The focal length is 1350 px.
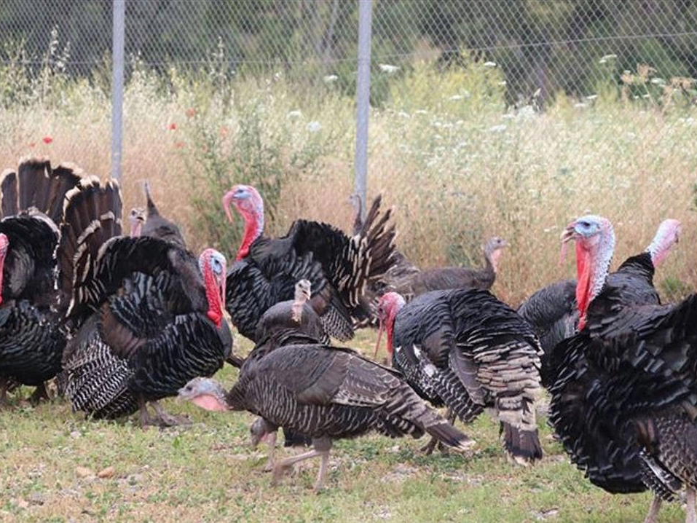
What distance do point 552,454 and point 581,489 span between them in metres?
0.68

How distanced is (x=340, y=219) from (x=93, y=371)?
3.91 meters

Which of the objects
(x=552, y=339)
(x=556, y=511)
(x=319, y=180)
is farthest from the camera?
(x=319, y=180)

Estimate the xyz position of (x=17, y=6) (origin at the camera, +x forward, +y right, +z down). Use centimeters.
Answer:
(1301, -318, -245)

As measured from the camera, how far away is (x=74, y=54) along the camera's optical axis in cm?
1335

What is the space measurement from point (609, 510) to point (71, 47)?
887cm

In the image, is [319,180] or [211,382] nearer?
[211,382]

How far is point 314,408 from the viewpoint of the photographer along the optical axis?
6092 millimetres

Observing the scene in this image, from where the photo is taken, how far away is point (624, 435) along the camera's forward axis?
5300 millimetres

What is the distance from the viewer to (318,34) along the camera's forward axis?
11.5 metres

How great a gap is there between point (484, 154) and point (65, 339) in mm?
4022

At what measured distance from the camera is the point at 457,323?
6670 millimetres

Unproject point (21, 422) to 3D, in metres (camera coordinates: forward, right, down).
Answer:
(7.45, -1.80, 0.88)

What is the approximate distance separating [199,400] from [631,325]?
2.38 metres

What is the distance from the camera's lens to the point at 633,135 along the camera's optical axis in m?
9.68

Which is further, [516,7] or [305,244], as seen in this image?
[516,7]

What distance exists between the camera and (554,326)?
7565 millimetres

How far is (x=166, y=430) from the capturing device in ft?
24.3

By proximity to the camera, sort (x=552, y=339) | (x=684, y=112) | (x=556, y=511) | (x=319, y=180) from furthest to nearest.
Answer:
(x=319, y=180) > (x=684, y=112) > (x=552, y=339) > (x=556, y=511)

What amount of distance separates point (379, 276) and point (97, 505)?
10.8 feet

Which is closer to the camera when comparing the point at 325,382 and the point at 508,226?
the point at 325,382

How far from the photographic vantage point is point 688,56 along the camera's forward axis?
9199 mm

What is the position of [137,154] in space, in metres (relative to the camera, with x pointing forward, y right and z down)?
(12.22, -1.91, -0.96)
